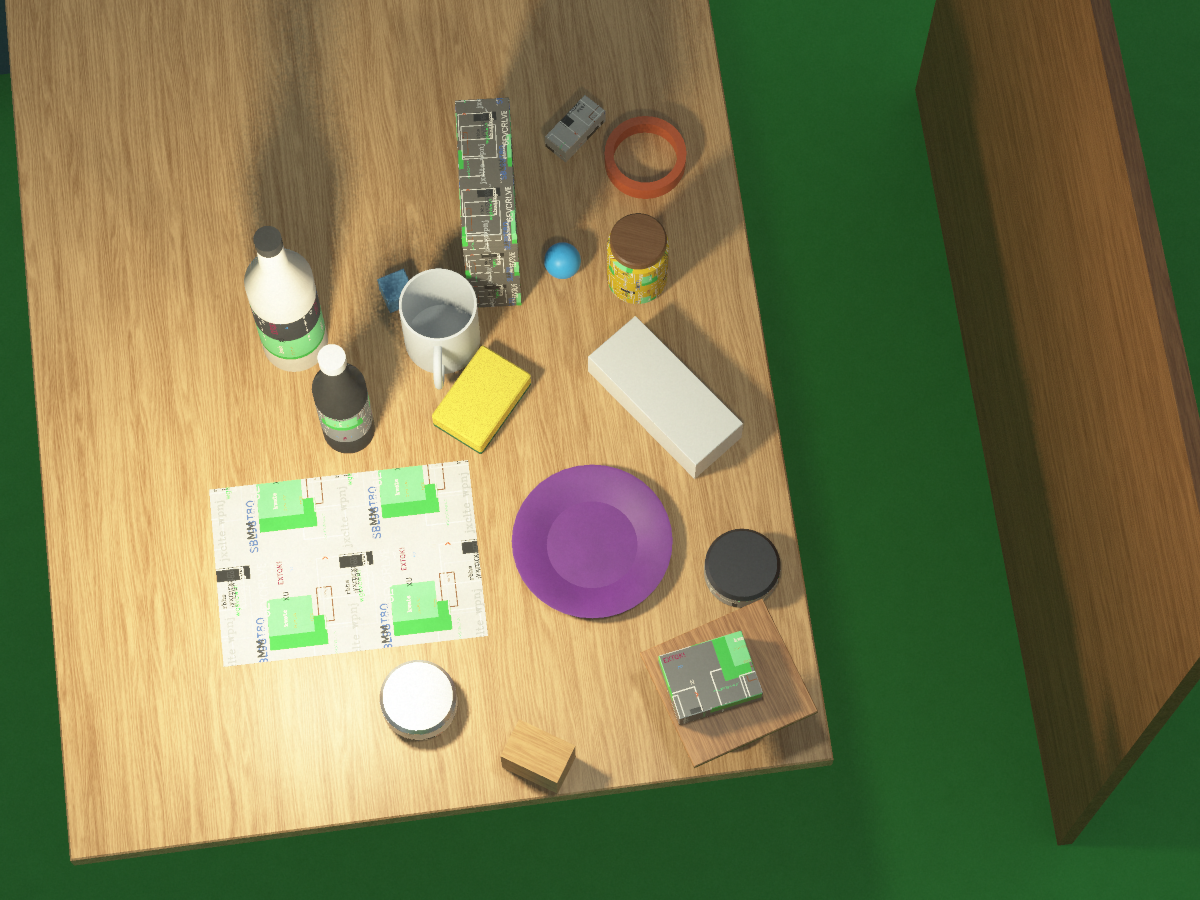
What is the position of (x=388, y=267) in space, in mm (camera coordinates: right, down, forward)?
(-248, -214, 3405)

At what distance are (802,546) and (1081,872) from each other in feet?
1.891

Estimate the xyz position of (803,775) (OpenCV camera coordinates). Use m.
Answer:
(0.272, 0.435, 3.885)

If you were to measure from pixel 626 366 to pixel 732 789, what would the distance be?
0.802 m

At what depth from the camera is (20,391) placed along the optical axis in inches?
159.96

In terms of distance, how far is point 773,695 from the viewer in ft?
10.222

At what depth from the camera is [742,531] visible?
10.704 ft

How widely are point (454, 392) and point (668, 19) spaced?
21.74 inches

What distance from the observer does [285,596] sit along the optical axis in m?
3.274

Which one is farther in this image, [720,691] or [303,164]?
[303,164]

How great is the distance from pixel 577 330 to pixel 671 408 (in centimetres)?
16.5

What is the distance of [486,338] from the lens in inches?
132.92

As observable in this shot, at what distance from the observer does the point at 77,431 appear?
333.8 centimetres

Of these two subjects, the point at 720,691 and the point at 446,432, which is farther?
the point at 446,432

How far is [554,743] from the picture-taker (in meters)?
3.163

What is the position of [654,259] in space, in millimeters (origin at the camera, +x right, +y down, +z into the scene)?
(62, -215, 3283)

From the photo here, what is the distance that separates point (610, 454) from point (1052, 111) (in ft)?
2.091

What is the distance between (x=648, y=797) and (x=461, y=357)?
81.8 centimetres

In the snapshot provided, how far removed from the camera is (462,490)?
3.315 m

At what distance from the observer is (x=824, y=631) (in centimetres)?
395.0
